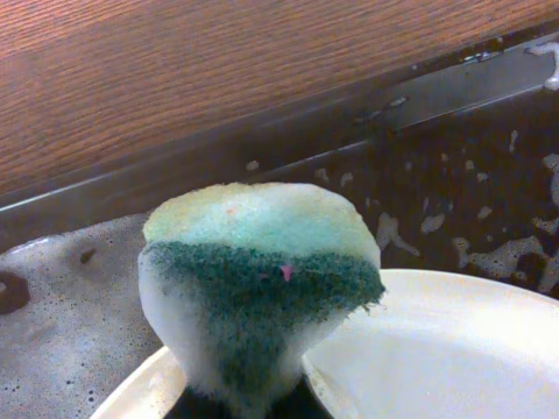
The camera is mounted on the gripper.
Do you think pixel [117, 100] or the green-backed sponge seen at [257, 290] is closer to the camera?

The green-backed sponge seen at [257, 290], by the look of it.

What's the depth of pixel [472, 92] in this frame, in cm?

It's roughly 13cm from the lens.

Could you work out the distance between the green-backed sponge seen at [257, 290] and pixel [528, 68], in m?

Around 0.13m.

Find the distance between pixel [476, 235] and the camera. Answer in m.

It's 0.12m away.

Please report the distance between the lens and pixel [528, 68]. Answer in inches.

The camera is 5in from pixel [528, 68].

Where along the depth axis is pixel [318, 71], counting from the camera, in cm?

14cm.

